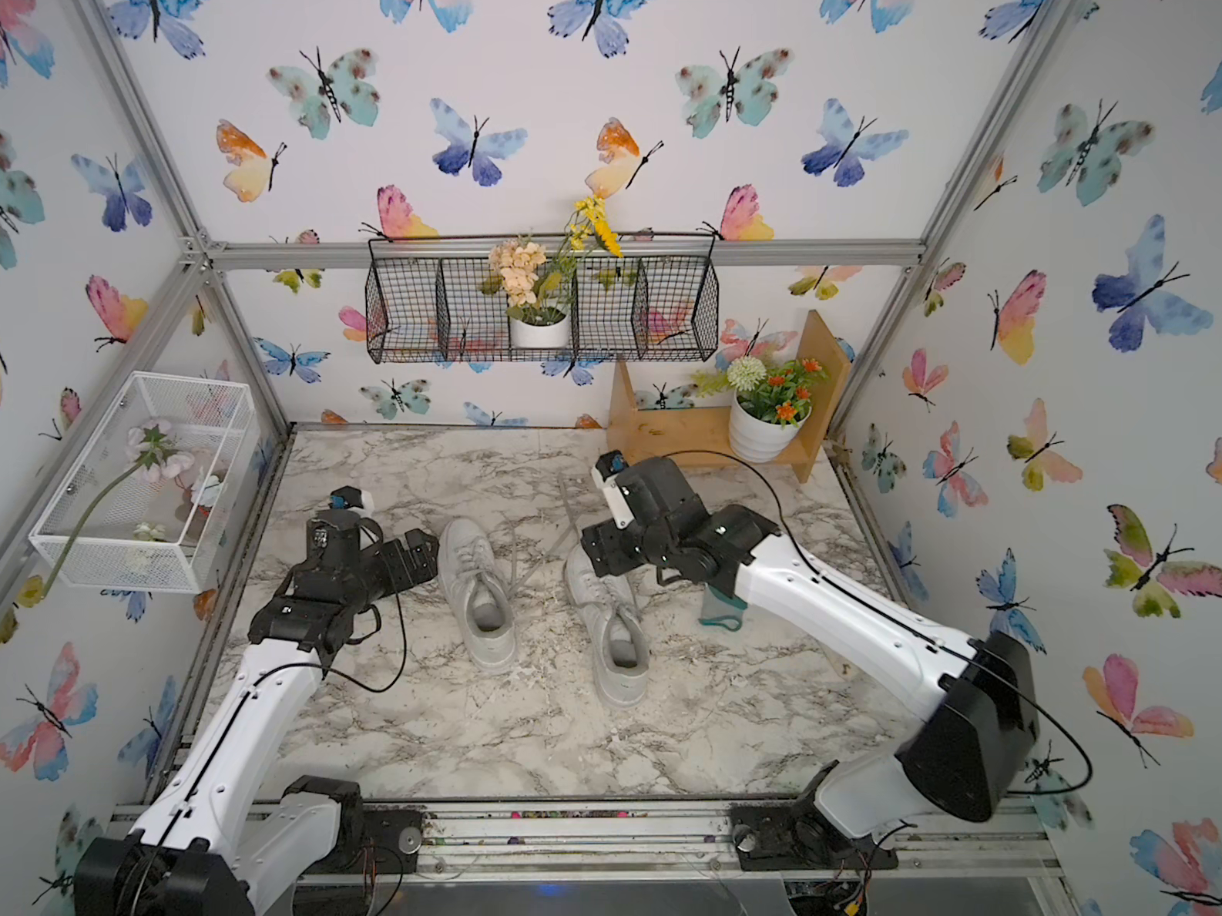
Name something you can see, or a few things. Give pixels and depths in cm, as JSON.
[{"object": "white wire mesh basket", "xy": [182, 451], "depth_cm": 76.6}, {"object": "white pot orange flowers", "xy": [770, 402], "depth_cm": 99.9}]
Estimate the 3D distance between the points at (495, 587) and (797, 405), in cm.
58.5
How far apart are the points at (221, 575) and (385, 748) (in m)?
0.47
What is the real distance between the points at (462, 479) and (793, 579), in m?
0.74
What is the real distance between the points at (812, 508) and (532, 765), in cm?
70.0
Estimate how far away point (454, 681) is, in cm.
89.2
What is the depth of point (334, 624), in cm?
57.4
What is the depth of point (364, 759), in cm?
82.2
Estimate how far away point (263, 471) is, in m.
1.22
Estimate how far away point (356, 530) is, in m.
0.63
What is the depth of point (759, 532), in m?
0.56
